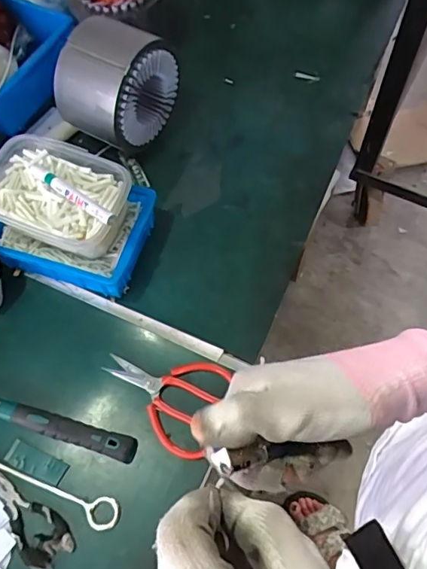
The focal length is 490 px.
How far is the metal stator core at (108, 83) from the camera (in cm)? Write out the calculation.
Edge pixels: (59, 55), (173, 108)
Physical size ~ 17.3 cm
Size in the image = sqrt((173 - 59)**2 + (108 - 55)**2) = 126 px
Distance = focal length * physical size / size in the image = 490 * 17.3 / 126 = 67.3 cm
